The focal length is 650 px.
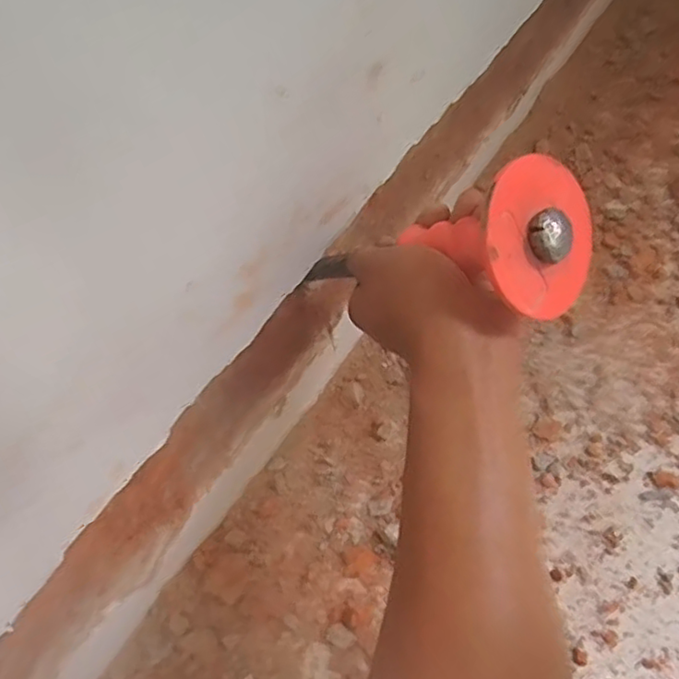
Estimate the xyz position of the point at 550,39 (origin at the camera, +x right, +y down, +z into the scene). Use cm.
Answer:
(19.9, -28.3, 61.7)

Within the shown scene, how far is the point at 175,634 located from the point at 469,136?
1.517 ft

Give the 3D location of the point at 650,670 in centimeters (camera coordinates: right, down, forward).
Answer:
(21.6, 23.0, 45.4)

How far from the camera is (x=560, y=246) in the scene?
1.016 ft

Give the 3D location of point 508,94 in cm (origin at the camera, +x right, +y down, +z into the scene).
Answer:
(15.3, -22.2, 59.2)

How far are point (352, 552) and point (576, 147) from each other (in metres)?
0.425

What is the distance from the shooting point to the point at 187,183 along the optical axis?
31.3cm

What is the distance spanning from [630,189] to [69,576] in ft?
1.844

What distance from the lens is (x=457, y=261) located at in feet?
1.137

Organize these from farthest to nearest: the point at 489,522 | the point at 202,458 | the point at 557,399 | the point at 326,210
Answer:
the point at 557,399 > the point at 202,458 > the point at 326,210 > the point at 489,522

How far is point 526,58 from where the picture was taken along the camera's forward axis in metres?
0.611

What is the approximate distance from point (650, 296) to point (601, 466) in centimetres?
16.0

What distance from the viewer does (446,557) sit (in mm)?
272

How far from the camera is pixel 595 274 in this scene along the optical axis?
57.6cm

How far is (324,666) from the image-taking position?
0.465 m

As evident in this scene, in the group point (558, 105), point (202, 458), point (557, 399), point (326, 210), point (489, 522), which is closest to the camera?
point (489, 522)

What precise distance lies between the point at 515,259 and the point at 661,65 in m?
0.492

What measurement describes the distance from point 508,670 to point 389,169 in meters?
0.295

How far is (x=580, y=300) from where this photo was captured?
1.859ft

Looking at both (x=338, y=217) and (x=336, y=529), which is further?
(x=336, y=529)

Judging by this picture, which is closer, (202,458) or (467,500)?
(467,500)

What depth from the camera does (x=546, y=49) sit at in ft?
2.021

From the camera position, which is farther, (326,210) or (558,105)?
(558,105)
